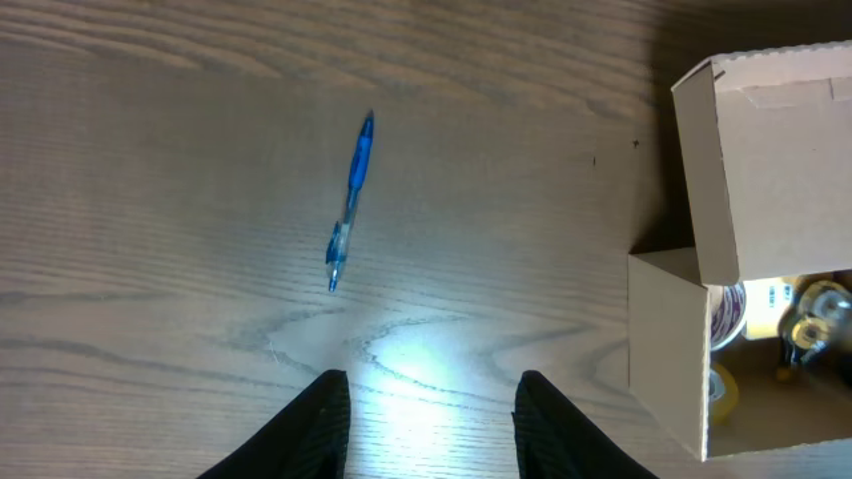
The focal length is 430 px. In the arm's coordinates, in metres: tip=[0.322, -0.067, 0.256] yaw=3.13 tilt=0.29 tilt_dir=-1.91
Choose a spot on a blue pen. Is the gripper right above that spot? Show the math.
Blue pen: pixel (338, 245)
Spot straight below the gripper: (396, 222)
Offset right in the picture ≈ -0.048 m
Offset up in the picture ≈ -0.019 m
Picture right, in the arm's axes = (cos(yaw), sin(yaw)) = (cos(3.13), sin(3.13)) = (-1.000, 0.012)
Picture up, in the arm's axes = (-sin(yaw), cos(yaw)) = (-0.012, -1.000)
Move = offset right · picture right + offset up · picture up = -0.048 · (-1.000, 0.012) + (-0.019) · (-0.012, -1.000) = (0.048, 0.018) m
Goal = tip + move = (0.322, -0.067) + (0.048, 0.018) = (0.370, -0.049) m
Distance to move = √(0.048² + 0.018²) = 0.051 m
Lined up (within 0.02 m)? 0.051 ≥ 0.02, so no
